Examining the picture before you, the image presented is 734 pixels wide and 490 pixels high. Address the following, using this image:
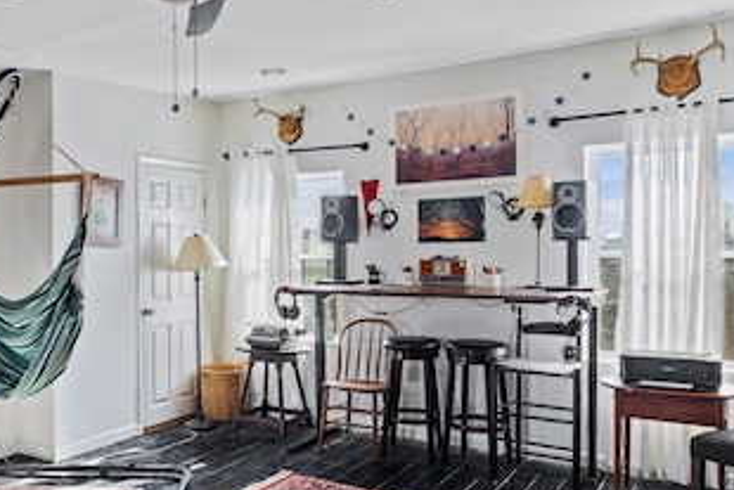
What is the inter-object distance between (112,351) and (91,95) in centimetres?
174

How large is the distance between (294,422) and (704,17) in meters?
3.57

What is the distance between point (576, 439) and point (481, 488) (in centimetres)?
57

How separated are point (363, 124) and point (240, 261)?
55.7 inches

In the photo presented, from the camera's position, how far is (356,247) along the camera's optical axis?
5471 mm

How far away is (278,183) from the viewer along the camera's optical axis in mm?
5654

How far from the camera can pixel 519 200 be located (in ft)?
16.0

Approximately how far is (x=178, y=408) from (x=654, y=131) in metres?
3.67

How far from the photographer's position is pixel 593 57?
4.72m

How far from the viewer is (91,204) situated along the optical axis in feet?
13.8

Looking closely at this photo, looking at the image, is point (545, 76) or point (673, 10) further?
point (545, 76)

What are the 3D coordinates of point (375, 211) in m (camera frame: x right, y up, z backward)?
(0.03, 0.23, -5.38)

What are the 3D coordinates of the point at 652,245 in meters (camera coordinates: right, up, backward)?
(1.54, -0.01, -4.49)

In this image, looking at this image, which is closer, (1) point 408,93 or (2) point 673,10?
(2) point 673,10

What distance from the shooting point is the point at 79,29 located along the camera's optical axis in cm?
361

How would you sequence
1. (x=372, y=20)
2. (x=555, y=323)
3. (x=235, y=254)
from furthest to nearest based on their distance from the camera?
1. (x=235, y=254)
2. (x=555, y=323)
3. (x=372, y=20)

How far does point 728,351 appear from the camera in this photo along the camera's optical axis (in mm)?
4493

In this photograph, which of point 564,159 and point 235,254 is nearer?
point 564,159

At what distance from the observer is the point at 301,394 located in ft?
17.8

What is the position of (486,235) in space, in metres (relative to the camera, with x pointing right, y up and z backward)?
(0.74, 0.06, -5.06)

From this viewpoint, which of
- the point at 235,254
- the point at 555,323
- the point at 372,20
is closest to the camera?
the point at 372,20

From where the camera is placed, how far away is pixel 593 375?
438 cm

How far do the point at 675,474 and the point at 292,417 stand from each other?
2.48 m
